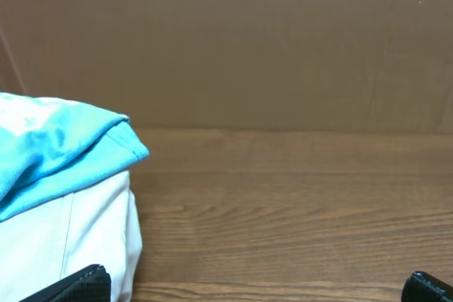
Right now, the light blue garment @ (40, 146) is 259 millimeters from the gripper tips.
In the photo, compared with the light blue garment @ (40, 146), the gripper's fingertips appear lower.
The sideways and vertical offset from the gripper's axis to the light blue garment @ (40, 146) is 188 millimeters to the left and 24 millimeters down.
